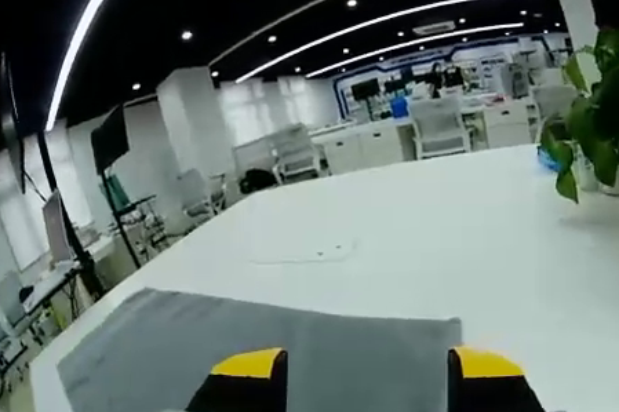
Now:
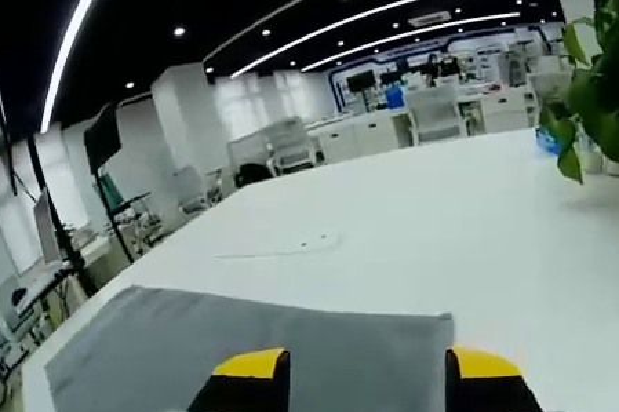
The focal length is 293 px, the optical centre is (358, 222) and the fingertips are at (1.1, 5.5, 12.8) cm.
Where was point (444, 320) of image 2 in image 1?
[453, 324]
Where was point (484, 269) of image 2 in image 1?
[487, 280]
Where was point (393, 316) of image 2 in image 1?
[405, 320]
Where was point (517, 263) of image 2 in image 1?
[516, 275]
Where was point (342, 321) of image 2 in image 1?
[357, 325]
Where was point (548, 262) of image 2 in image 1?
[543, 275]
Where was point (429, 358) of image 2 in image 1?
[437, 360]
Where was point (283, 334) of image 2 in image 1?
[303, 337]
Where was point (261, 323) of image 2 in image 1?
[282, 326]
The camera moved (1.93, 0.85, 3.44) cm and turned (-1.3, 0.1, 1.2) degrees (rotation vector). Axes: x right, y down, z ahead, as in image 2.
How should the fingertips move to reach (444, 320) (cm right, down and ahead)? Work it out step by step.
Match in image 1: (453, 324)
Lens distortion: small
Corrected for the turn = (453, 324) rotated by (1.3, -0.1, -1.2) degrees = (454, 315)
Parallax in x = 454 - 444 = 10 px
Pixels from centre = 454 - 358 = 96 px
Depth = (focal length * move right - pixels from centre * move ahead) / parallax = (293 * 1.93 - 96 * 3.44) / 10 = (565.49 - 330.24) / 10 = 235.25 / 10 = 23.5 cm
Right of the camera ≈ 7.4 cm
Down from the camera ≈ 8.5 cm
Offset = (right, down, depth) - fingertips = (7.4, 8.5, 23.5) - (1.1, 5.5, 12.8) = (6.3, 3.0, 10.7) cm
Between the fingers? no
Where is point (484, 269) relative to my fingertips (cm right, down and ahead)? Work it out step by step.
Match in image 1: (487, 280)
Lens distortion: small
Corrected for the turn = (487, 280) rotated by (1.3, -0.1, -1.2) degrees = (487, 270)
Parallax in x = 487 - 484 = 3 px, too small to triangulate
Estimated depth ≈ 28.6 cm
Right of the camera ≈ 13.3 cm
Down from the camera ≈ 4.9 cm
Offset = (right, down, depth) - fingertips = (13.3, 4.9, 28.6) - (1.1, 5.5, 12.8) = (12.2, -0.6, 15.8) cm
Between the fingers? no
